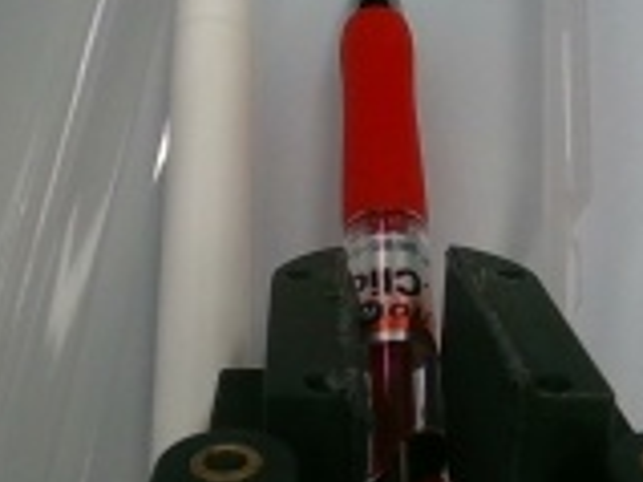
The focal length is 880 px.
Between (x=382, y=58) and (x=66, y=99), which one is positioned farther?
(x=66, y=99)

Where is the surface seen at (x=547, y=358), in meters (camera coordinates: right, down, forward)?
(0.020, 0.010, 0.077)

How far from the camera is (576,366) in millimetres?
76

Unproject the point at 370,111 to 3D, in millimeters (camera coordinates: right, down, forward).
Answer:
(6, -16, 112)

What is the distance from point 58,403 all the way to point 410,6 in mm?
89

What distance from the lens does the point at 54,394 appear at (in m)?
0.13

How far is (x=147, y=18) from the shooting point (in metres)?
0.16

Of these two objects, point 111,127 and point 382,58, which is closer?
point 382,58

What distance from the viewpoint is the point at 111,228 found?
0.453ft

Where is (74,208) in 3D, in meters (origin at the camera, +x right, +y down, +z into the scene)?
(-0.039, -0.005, 0.140)

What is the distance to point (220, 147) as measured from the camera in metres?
0.13

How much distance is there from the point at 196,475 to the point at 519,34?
0.357 feet

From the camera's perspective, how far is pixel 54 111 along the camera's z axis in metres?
0.15

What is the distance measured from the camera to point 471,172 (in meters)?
0.14

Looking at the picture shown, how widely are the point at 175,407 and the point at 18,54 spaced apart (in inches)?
3.04

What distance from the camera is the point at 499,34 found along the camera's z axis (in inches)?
5.99

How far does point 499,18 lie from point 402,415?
0.285 ft

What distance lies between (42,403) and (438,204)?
67 mm

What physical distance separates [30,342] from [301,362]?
66mm

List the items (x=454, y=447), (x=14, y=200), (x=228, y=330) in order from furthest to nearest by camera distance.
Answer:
(x=14, y=200), (x=228, y=330), (x=454, y=447)

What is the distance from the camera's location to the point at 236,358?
0.393 feet

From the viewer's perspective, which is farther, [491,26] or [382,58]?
[491,26]

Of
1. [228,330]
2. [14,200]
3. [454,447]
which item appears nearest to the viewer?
[454,447]
